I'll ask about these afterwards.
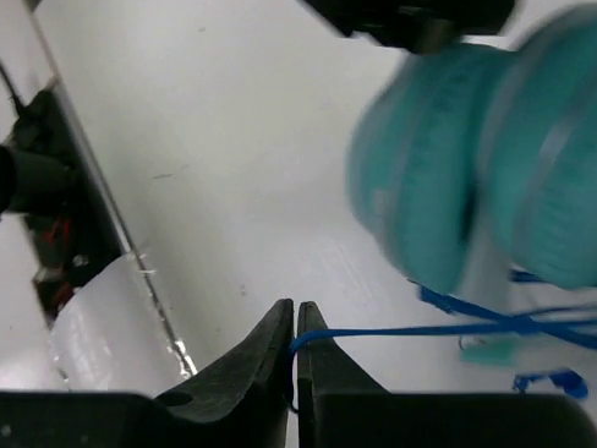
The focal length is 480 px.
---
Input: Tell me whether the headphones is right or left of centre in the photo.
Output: Right.
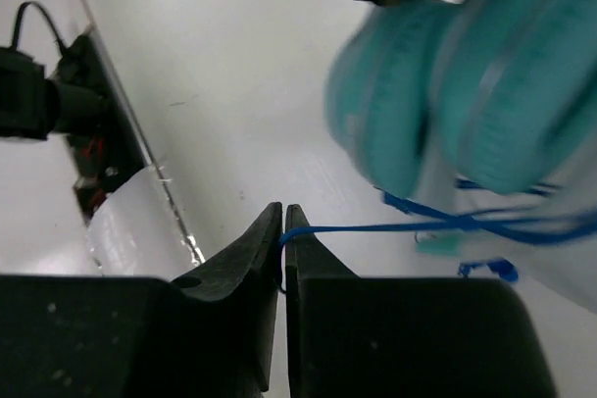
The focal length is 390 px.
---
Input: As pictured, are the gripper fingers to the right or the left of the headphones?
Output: Left.
